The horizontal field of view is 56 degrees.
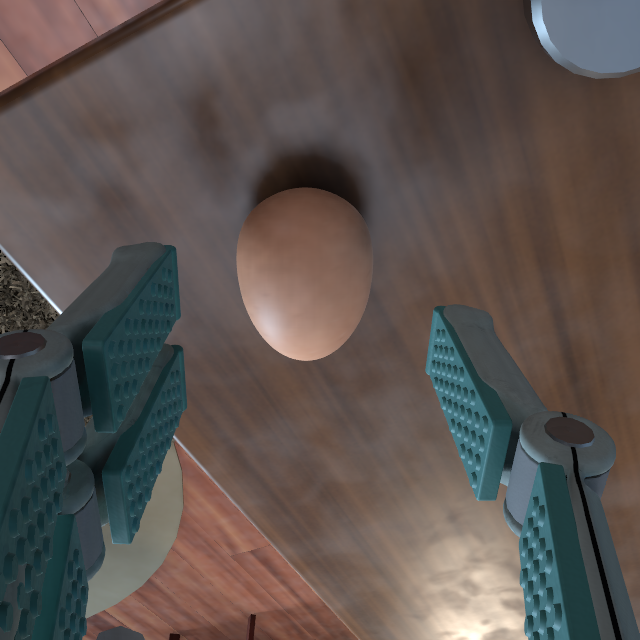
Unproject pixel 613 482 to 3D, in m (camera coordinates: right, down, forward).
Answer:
(0.142, 0.079, 0.289)

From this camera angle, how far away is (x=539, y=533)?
0.086 m

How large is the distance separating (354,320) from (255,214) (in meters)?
0.044

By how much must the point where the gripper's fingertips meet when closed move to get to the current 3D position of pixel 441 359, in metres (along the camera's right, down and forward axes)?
(0.031, -0.002, 0.004)

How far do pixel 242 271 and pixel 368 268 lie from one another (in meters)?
0.038

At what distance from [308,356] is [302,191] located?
51 millimetres

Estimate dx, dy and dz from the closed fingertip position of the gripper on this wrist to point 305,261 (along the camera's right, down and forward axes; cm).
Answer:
(-0.1, -2.7, 3.5)

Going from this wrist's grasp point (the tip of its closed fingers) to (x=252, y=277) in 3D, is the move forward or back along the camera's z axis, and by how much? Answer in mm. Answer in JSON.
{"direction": "forward", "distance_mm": 42}

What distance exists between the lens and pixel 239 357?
0.240 metres

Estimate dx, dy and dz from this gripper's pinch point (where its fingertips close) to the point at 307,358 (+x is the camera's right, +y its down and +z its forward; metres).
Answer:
(-0.001, 0.002, 0.059)

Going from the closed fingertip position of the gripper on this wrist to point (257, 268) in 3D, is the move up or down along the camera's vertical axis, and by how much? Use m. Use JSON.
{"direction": "up", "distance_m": 0.026}

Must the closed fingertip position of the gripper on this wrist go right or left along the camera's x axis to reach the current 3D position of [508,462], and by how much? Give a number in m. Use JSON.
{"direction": "right", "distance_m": 0.038}

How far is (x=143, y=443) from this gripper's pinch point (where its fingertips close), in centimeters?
3.8

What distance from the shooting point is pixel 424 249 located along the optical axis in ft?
0.686

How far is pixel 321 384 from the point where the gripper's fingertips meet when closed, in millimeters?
118

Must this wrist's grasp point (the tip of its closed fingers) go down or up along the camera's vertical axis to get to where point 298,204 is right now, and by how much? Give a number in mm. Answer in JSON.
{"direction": "up", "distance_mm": 44}

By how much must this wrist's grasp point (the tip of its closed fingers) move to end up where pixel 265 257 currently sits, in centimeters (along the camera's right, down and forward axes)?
(-1.2, -2.8, 3.7)

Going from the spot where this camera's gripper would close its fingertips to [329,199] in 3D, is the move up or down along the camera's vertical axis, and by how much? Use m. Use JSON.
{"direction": "up", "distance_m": 0.046}

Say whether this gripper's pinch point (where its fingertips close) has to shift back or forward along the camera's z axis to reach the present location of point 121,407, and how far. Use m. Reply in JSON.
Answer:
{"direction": "back", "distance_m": 0.030}

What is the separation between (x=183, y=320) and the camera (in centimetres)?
22.8
